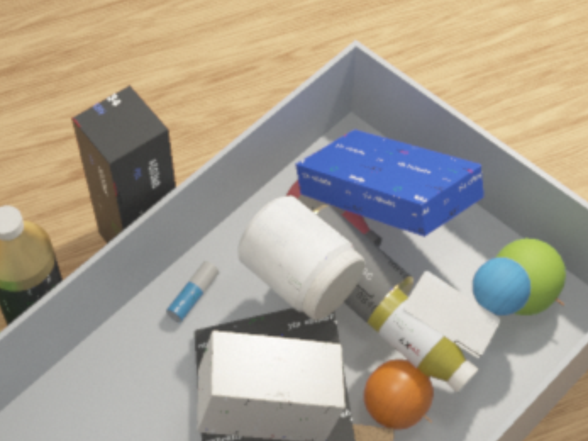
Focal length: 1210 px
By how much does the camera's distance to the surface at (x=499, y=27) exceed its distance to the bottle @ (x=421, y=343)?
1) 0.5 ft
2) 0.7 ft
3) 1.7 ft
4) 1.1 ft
4)
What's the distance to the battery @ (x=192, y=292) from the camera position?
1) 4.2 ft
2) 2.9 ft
1)
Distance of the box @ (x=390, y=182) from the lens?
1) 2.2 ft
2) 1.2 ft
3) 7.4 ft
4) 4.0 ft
4)
